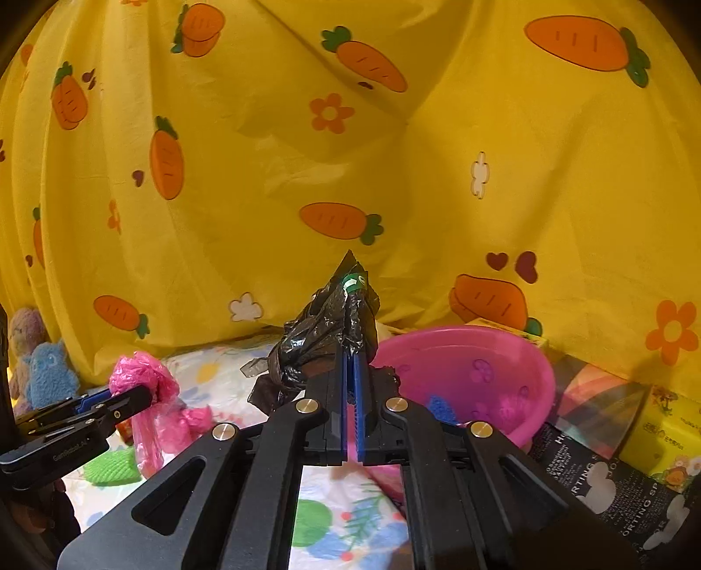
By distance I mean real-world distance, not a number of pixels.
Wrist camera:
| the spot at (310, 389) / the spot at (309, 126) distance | 50.0 centimeters. |
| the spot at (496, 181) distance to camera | 31.7 centimeters. |
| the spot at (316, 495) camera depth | 21.4 centimeters. |
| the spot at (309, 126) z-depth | 45.0 centimeters. |
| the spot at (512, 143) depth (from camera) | 27.4 centimeters. |
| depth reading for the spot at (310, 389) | 9.3 centimeters. |
